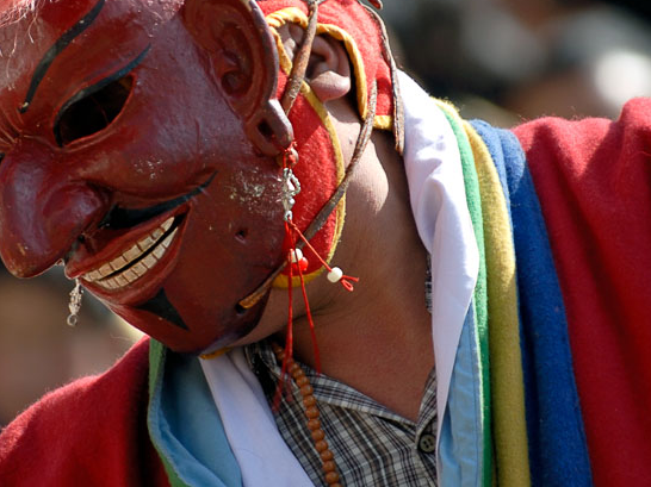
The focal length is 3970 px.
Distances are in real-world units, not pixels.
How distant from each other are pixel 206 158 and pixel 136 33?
0.53 feet

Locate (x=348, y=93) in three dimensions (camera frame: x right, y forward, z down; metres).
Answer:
(0.03, 4.69, -0.18)

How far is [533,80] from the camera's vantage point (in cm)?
971

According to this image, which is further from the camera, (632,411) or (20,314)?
(20,314)

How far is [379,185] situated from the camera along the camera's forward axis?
473 centimetres

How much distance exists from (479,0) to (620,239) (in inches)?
265

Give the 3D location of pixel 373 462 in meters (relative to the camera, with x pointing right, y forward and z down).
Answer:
(0.06, 4.76, 0.26)

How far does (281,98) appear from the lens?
4478 mm

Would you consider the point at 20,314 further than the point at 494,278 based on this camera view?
Yes

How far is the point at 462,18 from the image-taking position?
35.2ft

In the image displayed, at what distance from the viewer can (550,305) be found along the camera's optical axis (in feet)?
14.8

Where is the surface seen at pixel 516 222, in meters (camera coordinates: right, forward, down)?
(0.22, 4.64, -0.03)

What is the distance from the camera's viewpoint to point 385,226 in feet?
15.6

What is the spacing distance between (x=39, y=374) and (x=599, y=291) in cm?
470

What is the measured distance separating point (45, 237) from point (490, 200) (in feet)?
1.91

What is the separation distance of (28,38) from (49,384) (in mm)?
4732

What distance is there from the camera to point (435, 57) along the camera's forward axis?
34.6ft

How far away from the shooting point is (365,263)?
4730mm

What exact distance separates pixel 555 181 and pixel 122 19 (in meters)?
0.62

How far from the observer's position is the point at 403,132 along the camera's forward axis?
4.77 metres
